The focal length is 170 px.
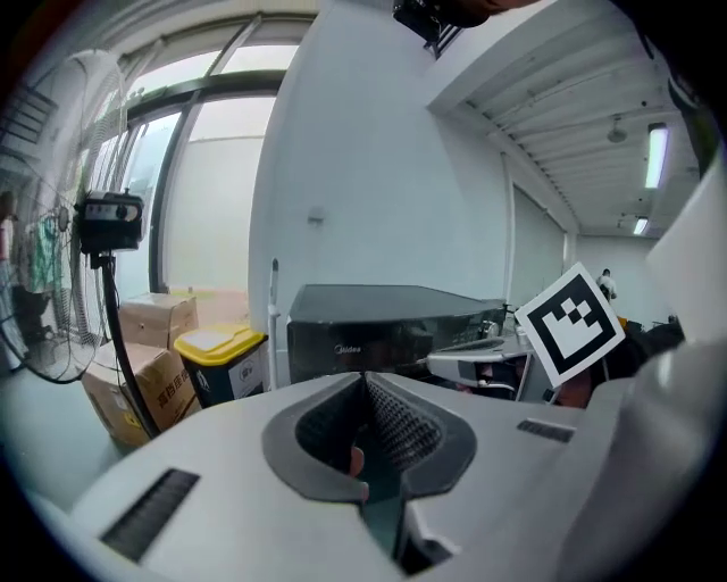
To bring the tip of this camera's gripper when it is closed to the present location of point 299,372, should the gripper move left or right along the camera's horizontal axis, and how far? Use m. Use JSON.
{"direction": "left", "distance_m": 0.126}

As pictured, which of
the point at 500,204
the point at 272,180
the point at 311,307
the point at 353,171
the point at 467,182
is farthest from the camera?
the point at 500,204

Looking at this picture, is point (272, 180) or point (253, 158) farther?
point (253, 158)

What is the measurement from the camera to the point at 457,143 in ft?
4.032

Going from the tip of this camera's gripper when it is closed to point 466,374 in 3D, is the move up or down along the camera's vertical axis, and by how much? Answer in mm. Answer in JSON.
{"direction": "down", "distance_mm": 41}

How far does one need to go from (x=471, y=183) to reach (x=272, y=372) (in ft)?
6.634

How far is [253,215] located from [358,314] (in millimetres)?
924

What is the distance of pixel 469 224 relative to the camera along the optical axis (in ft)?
4.471

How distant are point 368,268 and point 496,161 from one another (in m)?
2.051

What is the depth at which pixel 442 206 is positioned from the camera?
4.098 ft

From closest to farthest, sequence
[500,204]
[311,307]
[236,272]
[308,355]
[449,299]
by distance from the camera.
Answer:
[308,355] → [311,307] → [449,299] → [236,272] → [500,204]

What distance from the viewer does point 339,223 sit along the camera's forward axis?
3.417ft

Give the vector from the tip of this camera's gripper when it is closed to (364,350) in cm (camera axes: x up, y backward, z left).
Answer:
(-7.4, -20.9, 0.3)

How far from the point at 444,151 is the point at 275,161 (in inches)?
53.83

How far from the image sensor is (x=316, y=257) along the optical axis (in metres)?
1.030

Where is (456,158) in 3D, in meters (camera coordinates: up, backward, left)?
(1.152, -1.242, -0.864)

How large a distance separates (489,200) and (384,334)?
76.03 inches

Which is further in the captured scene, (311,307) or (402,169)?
(402,169)

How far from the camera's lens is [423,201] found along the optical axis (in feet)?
3.909

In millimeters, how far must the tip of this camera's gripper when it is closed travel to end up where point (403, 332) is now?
243

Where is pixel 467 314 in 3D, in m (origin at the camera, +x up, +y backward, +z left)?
(-0.074, -0.386, -0.264)

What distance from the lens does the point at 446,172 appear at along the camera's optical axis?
122.8cm

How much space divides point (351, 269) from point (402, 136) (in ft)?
3.678

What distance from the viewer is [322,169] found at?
0.962 metres

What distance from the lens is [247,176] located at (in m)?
1.060

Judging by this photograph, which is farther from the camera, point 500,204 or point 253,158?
point 500,204

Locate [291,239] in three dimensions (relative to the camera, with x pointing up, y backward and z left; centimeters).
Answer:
(27.3, -97.3, 41.9)
